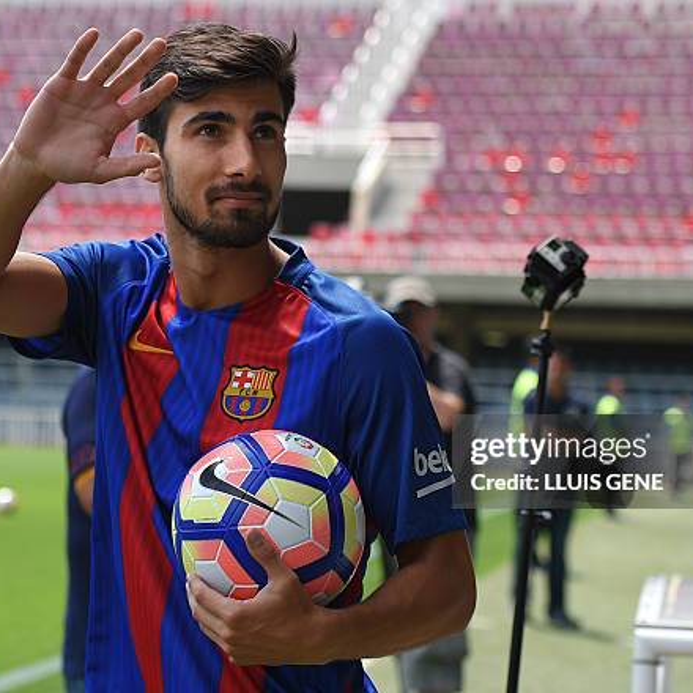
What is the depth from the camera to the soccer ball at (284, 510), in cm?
240.0
